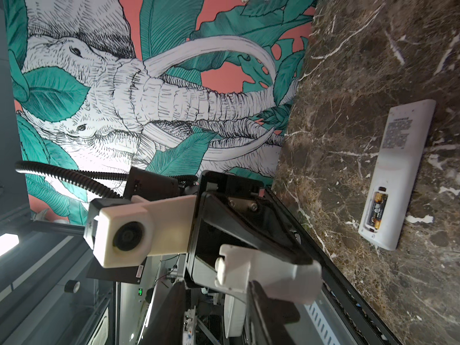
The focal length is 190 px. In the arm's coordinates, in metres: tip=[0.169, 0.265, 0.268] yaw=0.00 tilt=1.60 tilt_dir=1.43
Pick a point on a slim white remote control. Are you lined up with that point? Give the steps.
Slim white remote control: at (401, 167)
Going straight down, the gripper lands at: (305, 303)
Gap right in the image ≈ 0.059 m
Gap up in the image ≈ 0.164 m
Image right, in the arm's axes = (cos(yaw), sin(yaw)) = (cos(0.00), sin(0.00)) = (1.000, 0.000)
Image up, in the arm's axes = (-sin(yaw), cos(yaw)) = (0.000, 1.000)
Move = gap right × image right + gap up × image up = 0.059 × (1.000, 0.000) + 0.164 × (0.000, 1.000) = (0.059, 0.164) m
Target = tip + move = (0.169, 0.265) + (0.059, 0.164) = (0.228, 0.429) m
Length of the move = √(0.059² + 0.164²) = 0.174 m
Lined up (within 0.02 m)? 0.174 ≥ 0.02, so no
